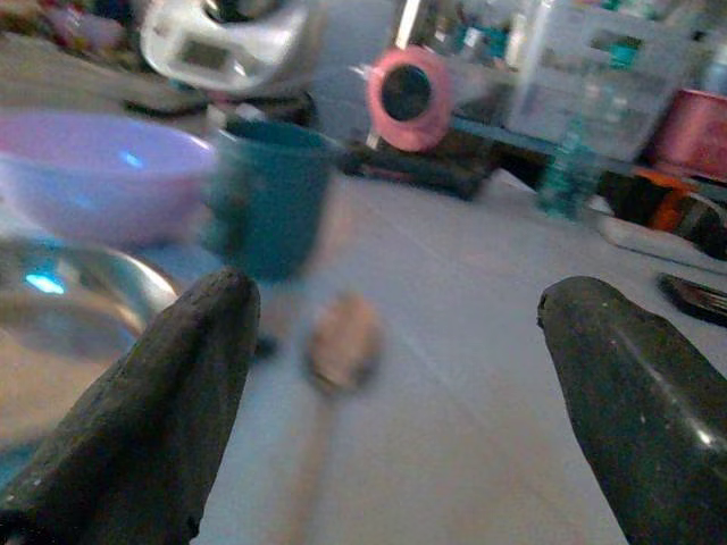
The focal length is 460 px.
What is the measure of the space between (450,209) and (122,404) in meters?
0.484

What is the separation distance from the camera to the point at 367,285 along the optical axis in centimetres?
31.9

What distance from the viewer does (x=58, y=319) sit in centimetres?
21.0

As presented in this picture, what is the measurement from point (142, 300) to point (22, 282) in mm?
57

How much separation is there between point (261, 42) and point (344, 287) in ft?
2.014

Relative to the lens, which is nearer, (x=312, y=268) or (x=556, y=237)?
(x=312, y=268)

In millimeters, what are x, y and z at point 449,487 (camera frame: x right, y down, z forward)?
(35, 90, 186)

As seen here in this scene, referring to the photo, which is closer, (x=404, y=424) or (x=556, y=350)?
(x=556, y=350)

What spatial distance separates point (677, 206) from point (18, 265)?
699 millimetres

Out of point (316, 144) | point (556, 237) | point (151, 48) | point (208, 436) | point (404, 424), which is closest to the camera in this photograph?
point (208, 436)

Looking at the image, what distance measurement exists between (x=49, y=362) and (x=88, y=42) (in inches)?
36.96

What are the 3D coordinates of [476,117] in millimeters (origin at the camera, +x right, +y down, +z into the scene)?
(170, -224, 690)

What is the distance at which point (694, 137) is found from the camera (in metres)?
0.612

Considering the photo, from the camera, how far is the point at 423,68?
0.622 metres

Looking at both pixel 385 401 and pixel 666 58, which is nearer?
pixel 385 401

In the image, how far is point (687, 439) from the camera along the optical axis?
58 mm

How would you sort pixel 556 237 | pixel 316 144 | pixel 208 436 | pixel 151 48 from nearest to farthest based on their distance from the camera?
pixel 208 436 → pixel 316 144 → pixel 556 237 → pixel 151 48

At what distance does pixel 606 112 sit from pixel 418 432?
0.521 m

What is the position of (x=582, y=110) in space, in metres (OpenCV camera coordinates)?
(0.274, -0.195, 0.574)

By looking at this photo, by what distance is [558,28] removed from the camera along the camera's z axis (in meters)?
0.586

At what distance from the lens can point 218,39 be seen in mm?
776

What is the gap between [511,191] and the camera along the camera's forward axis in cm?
65.5

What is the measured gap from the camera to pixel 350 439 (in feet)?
0.645
